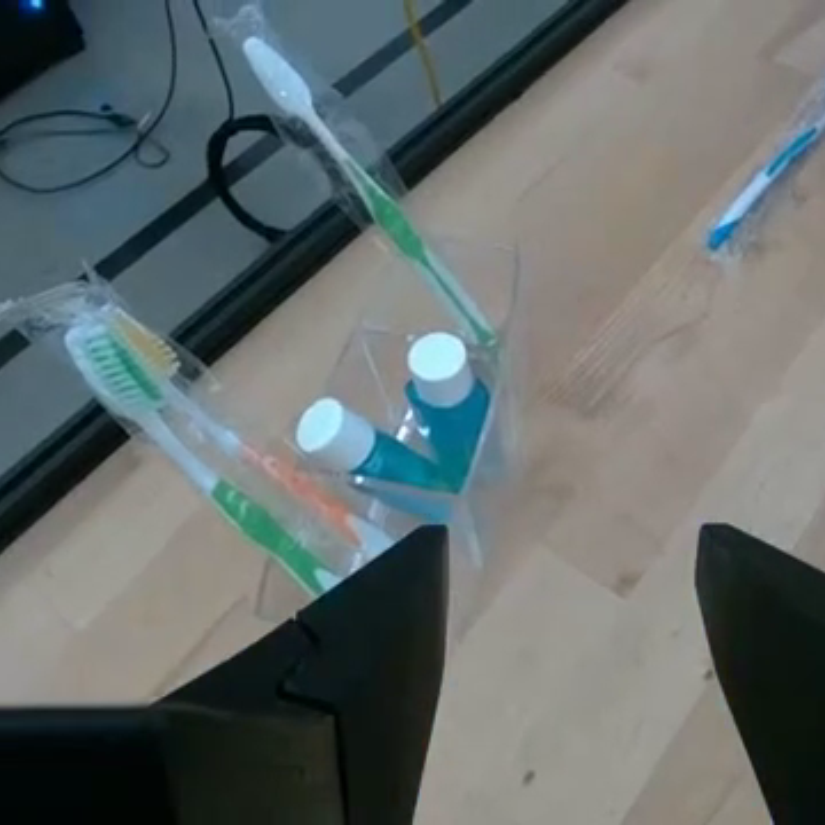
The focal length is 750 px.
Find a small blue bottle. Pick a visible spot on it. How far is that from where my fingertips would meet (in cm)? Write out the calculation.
Where the fingertips would meet: pixel (570, 549), depth ≈ 11.0 cm
Small blue bottle: pixel (445, 393), depth ≈ 28.2 cm
Forward = object depth - fingertip depth = 28.2 - 11.0 = 17.2 cm
Right of the fingertips ≈ -3.1 cm
Down from the fingertips ≈ -2.9 cm
Distance = √(forward² + right² + down²) = √(17.2² + (-3.1)² + (-2.9)²) = 17.7 cm
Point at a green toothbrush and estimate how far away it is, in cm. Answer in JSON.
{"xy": [124, 388], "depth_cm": 19.3}
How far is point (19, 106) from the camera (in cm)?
196.4
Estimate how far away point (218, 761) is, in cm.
4.1
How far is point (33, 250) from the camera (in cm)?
168.1
